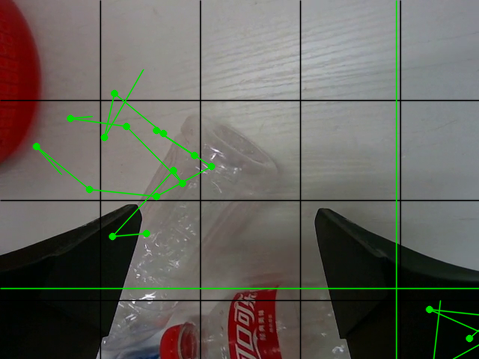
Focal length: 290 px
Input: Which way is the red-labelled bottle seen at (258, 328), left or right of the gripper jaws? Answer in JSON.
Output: {"estimate": "right"}
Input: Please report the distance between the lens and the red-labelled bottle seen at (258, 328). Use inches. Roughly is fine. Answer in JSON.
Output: {"estimate_in": 7}
